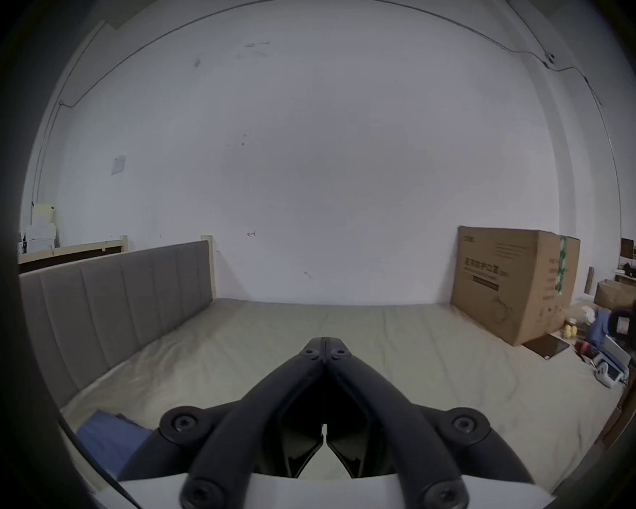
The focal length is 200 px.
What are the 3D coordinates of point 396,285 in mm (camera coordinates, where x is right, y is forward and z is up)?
(459, 1131, -185)

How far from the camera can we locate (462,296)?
3.301 feet

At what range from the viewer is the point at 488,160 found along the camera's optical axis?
3.140ft

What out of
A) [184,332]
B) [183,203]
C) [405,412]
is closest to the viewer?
[405,412]

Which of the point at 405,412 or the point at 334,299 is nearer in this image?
the point at 405,412

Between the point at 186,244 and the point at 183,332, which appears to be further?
the point at 186,244

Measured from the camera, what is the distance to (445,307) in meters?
1.041

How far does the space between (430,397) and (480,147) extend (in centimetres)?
145.9

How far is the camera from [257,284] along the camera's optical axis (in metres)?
1.168

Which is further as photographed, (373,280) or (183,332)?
(373,280)

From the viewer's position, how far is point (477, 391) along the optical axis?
0.379 metres

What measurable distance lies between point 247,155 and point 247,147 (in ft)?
0.179

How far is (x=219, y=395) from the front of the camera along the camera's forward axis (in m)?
0.422

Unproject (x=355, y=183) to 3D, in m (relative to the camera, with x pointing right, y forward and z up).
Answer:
(0.206, 1.064, 0.388)

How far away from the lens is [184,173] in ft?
3.608

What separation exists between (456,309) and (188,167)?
1907 mm

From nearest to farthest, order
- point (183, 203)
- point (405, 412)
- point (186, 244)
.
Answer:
point (405, 412)
point (186, 244)
point (183, 203)

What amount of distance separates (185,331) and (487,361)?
3.940 feet

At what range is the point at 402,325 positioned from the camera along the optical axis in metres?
0.867

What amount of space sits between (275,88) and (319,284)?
1266mm

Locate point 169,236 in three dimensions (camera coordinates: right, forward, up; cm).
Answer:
(-101.9, 115.6, 11.8)

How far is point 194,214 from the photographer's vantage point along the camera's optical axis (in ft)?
3.714

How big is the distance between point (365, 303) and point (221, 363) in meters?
0.839
